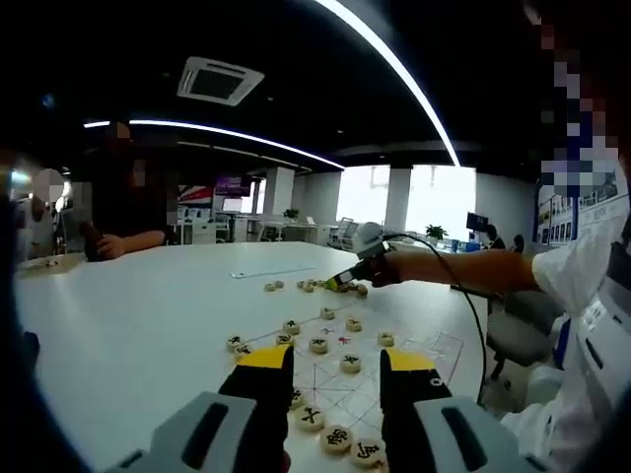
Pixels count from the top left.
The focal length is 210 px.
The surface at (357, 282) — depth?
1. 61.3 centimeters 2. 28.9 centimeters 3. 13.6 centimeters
1. 61.3 centimeters
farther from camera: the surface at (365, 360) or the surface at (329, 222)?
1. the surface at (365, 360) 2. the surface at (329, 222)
2. the surface at (329, 222)
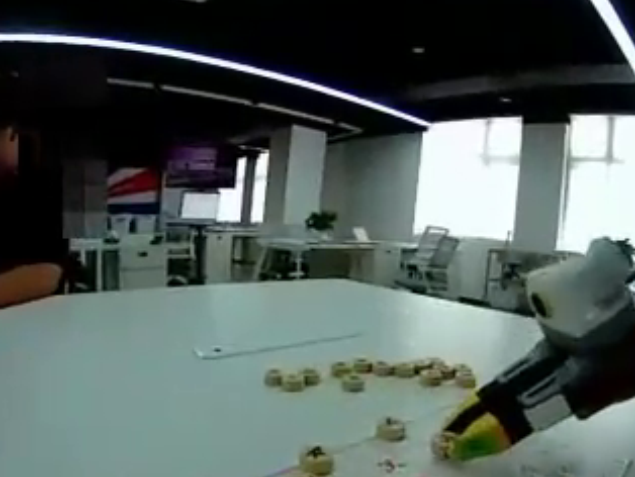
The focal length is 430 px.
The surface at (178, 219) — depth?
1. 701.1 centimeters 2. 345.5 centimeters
2. 345.5 centimeters
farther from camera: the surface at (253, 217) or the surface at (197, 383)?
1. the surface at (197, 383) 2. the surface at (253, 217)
2. the surface at (253, 217)
